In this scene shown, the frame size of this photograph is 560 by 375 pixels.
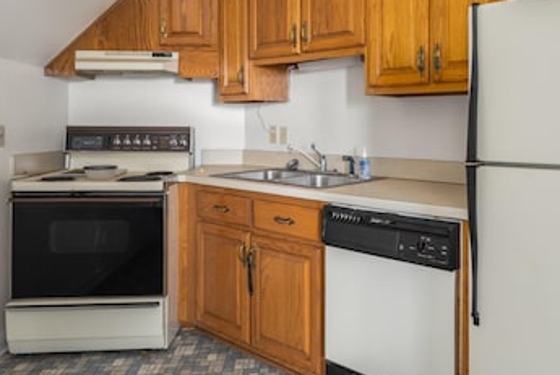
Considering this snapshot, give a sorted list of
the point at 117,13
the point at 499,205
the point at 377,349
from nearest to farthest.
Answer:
the point at 499,205, the point at 377,349, the point at 117,13

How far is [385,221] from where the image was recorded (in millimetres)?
1860

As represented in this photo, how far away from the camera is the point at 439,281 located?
1731 millimetres

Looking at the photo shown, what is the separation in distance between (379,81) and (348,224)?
70cm

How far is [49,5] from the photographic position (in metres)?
2.64

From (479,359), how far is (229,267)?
56.1 inches

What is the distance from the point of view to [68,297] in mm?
2730

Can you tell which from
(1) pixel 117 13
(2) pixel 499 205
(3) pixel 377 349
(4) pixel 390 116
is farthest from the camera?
(1) pixel 117 13

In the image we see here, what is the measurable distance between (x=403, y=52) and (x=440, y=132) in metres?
0.48

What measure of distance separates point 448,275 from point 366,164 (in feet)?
3.20

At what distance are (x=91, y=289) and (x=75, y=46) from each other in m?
1.47

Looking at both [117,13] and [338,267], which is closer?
[338,267]

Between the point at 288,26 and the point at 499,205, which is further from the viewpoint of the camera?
the point at 288,26

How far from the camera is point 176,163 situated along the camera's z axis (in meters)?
3.14

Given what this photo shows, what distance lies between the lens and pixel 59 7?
8.89ft

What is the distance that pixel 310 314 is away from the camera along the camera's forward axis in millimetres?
2256

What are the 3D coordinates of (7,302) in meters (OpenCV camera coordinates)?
(-1.39, 0.58, 2.84)

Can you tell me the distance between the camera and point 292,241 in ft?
7.51

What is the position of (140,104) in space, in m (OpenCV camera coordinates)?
(-0.92, -0.58, 3.39)

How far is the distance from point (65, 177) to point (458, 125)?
2.11 m

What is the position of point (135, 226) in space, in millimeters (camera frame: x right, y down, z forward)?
(-730, 187, 2690)

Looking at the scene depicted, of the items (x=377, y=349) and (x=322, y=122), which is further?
(x=322, y=122)

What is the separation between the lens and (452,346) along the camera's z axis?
1.72 m
